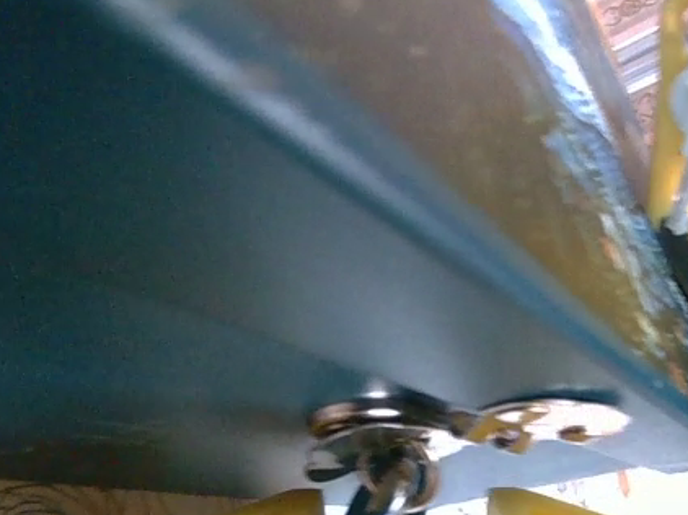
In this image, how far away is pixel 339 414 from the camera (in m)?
0.07

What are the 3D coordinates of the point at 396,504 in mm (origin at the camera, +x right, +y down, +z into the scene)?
(7, 31, 77)

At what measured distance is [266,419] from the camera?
0.239 feet

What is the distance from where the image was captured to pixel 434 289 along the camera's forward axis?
0.156ft

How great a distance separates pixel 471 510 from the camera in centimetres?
17.2

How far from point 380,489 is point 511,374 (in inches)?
1.04

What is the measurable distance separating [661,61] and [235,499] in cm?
9.9

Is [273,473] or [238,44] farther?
[273,473]

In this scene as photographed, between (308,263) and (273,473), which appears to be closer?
(308,263)

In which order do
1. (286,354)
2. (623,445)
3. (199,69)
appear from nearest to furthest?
(199,69) < (286,354) < (623,445)

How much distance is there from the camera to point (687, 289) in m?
0.11

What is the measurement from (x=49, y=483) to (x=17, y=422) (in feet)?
0.08

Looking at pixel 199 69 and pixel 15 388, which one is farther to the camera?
pixel 15 388

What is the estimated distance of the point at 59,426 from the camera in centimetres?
6.9

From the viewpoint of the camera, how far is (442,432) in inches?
2.81

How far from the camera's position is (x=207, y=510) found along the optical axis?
4.09 inches

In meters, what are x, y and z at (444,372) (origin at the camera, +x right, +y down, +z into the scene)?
(0.010, 0.011, 0.062)

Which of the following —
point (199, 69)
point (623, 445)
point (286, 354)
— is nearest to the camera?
point (199, 69)

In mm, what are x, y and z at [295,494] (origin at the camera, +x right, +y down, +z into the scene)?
(-6, 32, 86)

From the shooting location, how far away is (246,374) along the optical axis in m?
0.06

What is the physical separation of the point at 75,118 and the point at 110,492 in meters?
0.07

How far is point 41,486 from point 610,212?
0.08 metres
